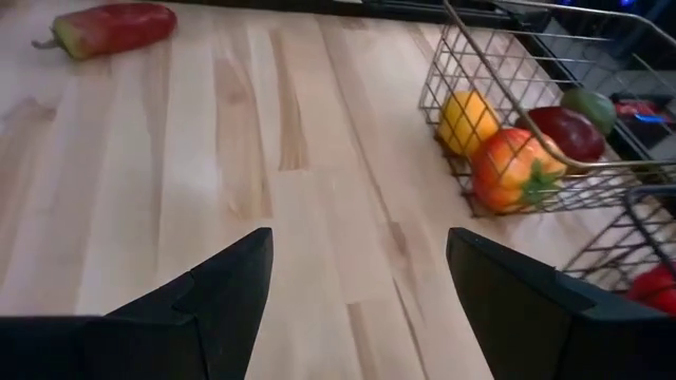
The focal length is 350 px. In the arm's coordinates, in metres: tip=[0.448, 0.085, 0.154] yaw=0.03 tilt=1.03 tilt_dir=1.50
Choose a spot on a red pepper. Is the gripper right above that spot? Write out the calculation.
Red pepper: pixel (113, 27)
Spot straight below the gripper: (313, 356)
Offset right in the image ≈ -0.224 m
Offset up in the image ≈ 0.287 m
Image right, in the arm's axes = (cos(yaw), sin(yaw)) = (cos(0.03), sin(0.03)) = (1.000, 0.030)
Image up, in the arm's axes = (-sin(yaw), cos(yaw)) = (-0.030, 1.000)
Move = offset right × image right + offset up × image up = -0.224 × (1.000, 0.030) + 0.287 × (-0.030, 1.000) = (-0.233, 0.280) m
Goal = tip + move = (0.448, 0.085) + (-0.233, 0.280) = (0.215, 0.365) m
Distance to move = √((-0.233)² + 0.280²) = 0.364 m
Lined up (within 0.02 m)? 0.364 ≥ 0.02, so no
